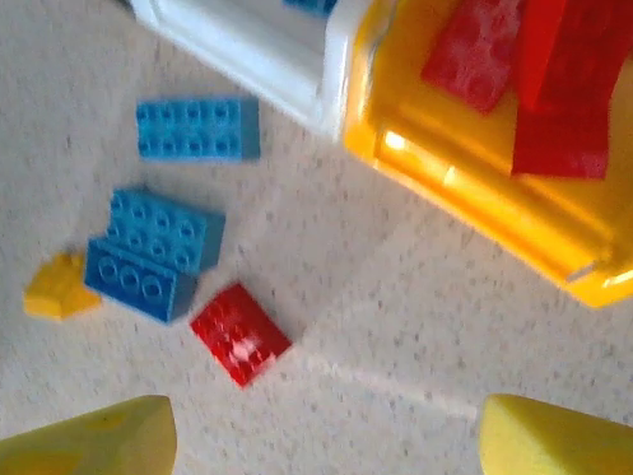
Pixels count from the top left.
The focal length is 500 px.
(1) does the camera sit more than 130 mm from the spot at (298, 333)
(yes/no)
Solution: yes
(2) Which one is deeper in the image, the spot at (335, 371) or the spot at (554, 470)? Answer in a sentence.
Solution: When the spot at (554, 470) and the spot at (335, 371) are compared by camera distance, the farther is the spot at (335, 371).
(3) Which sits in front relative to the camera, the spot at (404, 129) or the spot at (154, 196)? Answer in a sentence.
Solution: From the camera's viewpoint, the closer of the spot at (404, 129) and the spot at (154, 196) is the spot at (404, 129).
